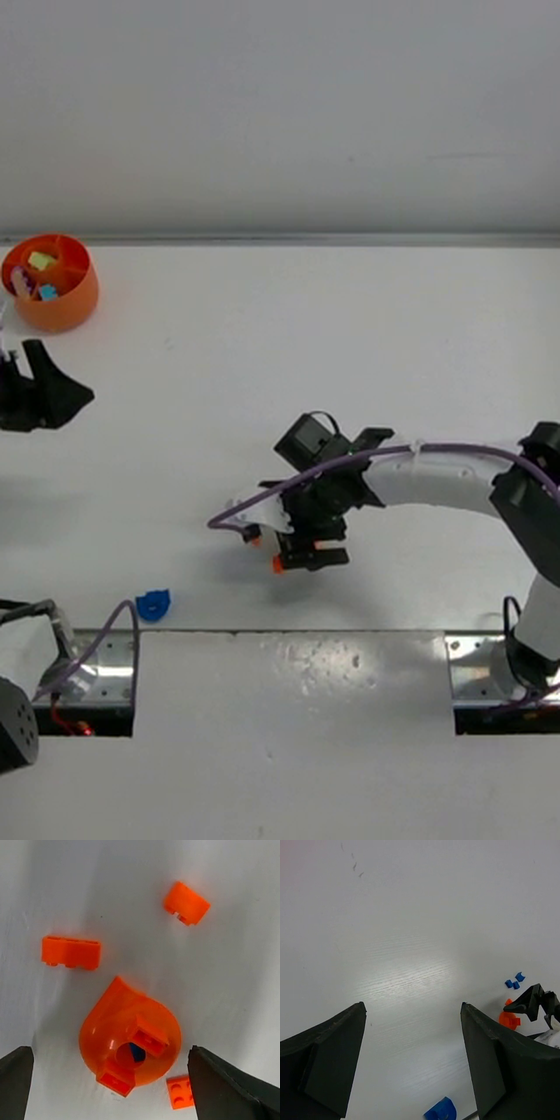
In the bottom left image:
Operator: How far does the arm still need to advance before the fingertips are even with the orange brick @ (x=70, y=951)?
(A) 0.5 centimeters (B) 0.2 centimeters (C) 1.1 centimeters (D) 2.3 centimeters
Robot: (D) 2.3 centimeters
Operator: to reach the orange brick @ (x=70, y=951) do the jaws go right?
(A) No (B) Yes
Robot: (A) No
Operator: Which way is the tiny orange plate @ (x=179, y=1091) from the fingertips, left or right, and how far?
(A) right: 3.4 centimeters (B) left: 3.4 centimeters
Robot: (A) right: 3.4 centimeters
